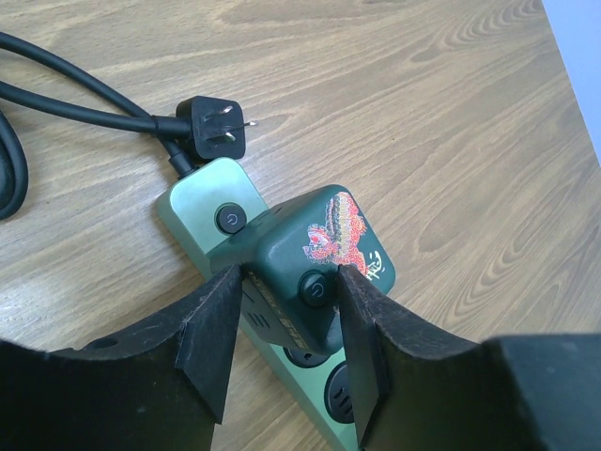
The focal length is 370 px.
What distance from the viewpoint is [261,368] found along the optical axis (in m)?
0.223

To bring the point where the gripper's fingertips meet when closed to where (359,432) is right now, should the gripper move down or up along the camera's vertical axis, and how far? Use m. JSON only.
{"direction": "down", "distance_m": 0.039}

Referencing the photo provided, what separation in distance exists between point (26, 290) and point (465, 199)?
33.1 centimetres

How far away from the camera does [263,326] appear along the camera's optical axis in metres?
0.171

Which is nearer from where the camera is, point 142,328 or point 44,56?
point 142,328

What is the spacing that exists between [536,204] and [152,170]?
394mm

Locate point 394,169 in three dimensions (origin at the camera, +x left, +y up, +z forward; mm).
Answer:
(-74, 49, 297)

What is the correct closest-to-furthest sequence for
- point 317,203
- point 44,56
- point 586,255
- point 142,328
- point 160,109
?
1. point 142,328
2. point 317,203
3. point 44,56
4. point 160,109
5. point 586,255

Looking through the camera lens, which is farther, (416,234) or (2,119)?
(416,234)

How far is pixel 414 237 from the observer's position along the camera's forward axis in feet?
0.986

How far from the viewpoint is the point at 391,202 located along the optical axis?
0.957 ft

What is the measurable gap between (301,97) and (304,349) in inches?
7.08

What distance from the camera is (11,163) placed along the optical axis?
15.5cm

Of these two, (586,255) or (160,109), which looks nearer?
(160,109)

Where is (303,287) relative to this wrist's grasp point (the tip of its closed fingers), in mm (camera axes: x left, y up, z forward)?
(-6, -5, -10)

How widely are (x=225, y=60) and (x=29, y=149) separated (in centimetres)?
12.2

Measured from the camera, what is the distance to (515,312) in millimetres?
360

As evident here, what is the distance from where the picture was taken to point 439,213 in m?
0.319

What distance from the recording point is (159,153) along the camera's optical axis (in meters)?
0.206

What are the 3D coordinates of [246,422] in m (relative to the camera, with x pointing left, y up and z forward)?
(0.033, -0.113, 0.215)

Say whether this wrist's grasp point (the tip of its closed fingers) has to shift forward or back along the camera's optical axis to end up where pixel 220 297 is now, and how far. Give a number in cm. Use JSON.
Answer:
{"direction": "back", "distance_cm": 3.3}

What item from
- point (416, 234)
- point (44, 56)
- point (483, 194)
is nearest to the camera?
point (44, 56)

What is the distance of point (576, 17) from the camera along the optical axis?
0.462 m

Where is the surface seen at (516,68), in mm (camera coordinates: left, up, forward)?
(-242, 184, 411)

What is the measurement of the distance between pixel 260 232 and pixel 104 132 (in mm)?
112

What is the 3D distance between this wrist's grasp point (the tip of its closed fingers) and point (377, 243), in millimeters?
42

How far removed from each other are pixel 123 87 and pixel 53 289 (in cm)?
11.2
